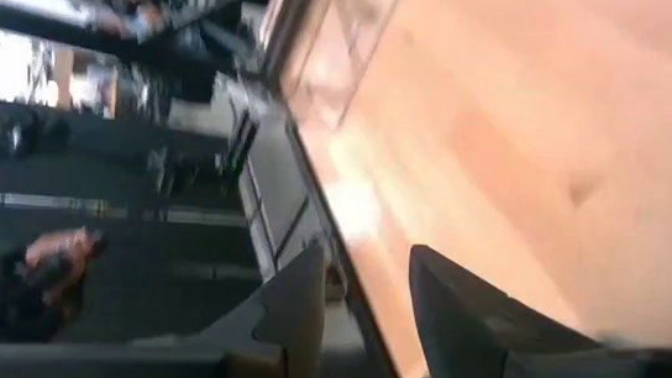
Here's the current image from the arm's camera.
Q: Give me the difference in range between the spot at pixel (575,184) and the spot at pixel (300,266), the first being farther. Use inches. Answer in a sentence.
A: It's 7 inches deeper.
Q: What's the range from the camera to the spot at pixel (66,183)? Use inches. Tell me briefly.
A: 104 inches, roughly.
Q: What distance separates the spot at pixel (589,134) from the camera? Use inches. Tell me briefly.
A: Depth: 11 inches.
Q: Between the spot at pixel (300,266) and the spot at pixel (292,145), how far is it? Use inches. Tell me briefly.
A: Somewhere around 24 inches.
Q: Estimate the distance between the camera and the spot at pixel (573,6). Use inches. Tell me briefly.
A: Maybe 11 inches.
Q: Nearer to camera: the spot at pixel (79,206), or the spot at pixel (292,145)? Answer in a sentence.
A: That would be the spot at pixel (292,145).
